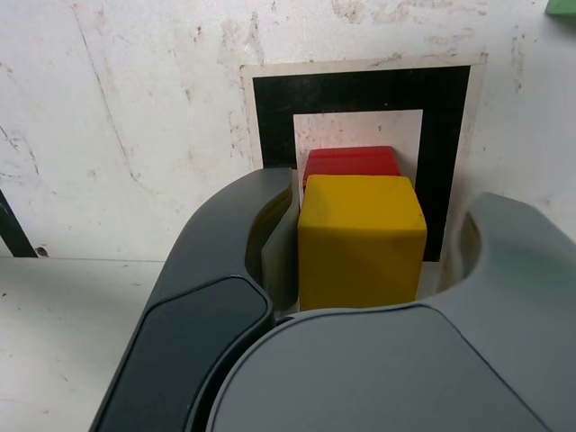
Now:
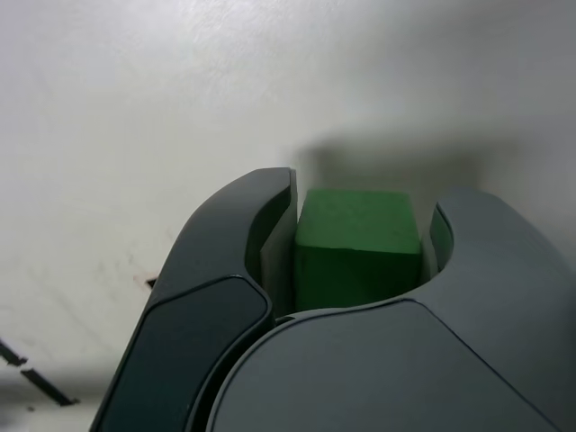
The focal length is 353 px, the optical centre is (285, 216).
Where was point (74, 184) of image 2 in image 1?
out of view
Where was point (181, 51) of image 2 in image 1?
out of view
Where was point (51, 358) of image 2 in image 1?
[35, 167]
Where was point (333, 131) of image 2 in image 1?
out of view
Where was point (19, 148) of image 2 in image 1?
out of view
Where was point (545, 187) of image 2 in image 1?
out of view
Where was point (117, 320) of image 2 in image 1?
[174, 122]
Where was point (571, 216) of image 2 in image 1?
out of view
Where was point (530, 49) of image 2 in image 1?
out of view
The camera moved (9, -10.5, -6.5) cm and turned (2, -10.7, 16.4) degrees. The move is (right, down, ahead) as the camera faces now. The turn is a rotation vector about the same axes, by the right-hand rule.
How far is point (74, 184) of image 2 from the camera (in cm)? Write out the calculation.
In image 1: out of view, so can't triangulate
Depth by eye: about 19.7 cm
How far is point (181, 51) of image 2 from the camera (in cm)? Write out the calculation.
In image 1: out of view, so can't triangulate
Depth by eye: about 15.1 cm
